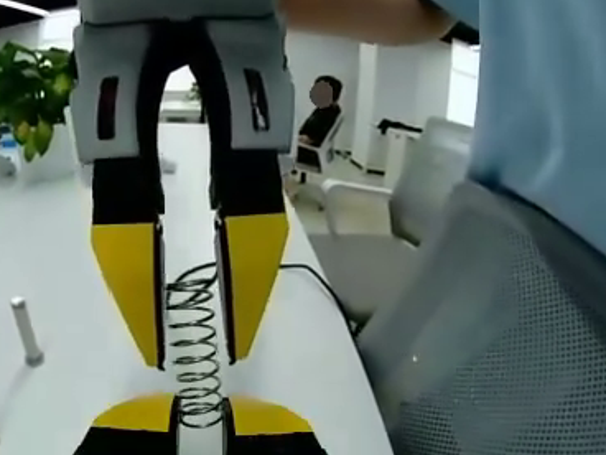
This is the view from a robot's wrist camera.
**What's the depth to the bare metal pin at <25, 327>?**
Looks like 179 millimeters.

**Please compute the straight-line distance between the surface at <483, 246> and the bare metal pin at <25, 327>.**
342 millimeters

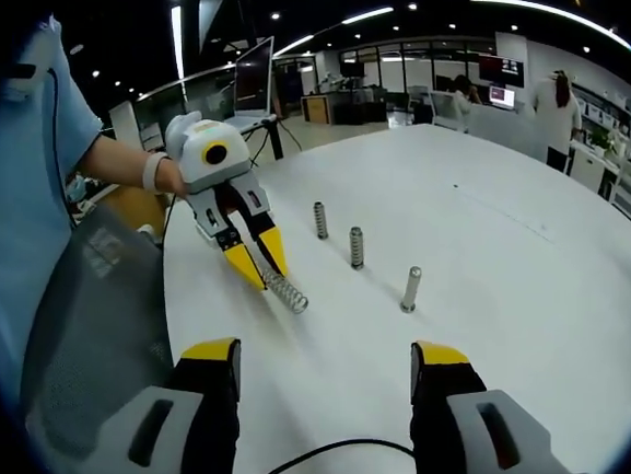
**What's the depth to the spring at <287, 291>?**
Looks like 190 millimeters.

**Please compute the straight-line distance between the surface at <318, 357> and the spring at <287, 291>.**
77 millimeters

